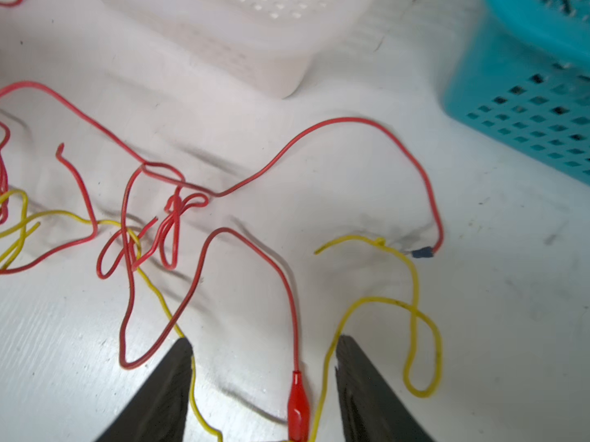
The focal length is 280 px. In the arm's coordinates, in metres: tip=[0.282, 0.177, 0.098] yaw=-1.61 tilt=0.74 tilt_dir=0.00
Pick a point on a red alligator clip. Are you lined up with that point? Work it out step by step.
Red alligator clip: pixel (298, 404)
Spot straight below the gripper: (266, 317)
Offset right in the picture ≈ 0.019 m
Offset up in the picture ≈ -0.044 m
Picture right, in the arm's axes = (cos(yaw), sin(yaw)) = (cos(-1.61), sin(-1.61)) = (-0.039, -0.999)
Picture up, in the arm's axes = (-sin(yaw), cos(yaw)) = (0.999, -0.039)
Move = offset right * picture right + offset up * picture up = 0.019 * (-0.039, -0.999) + (-0.044) * (0.999, -0.039) = (-0.045, -0.017) m
Goal = tip + move = (0.282, 0.177) + (-0.045, -0.017) = (0.237, 0.160) m
Distance to move = sqrt((-0.045)^2 + (-0.017)^2) = 0.048 m
Lined up (within 0.02 m)? 0.048 >= 0.02, so no
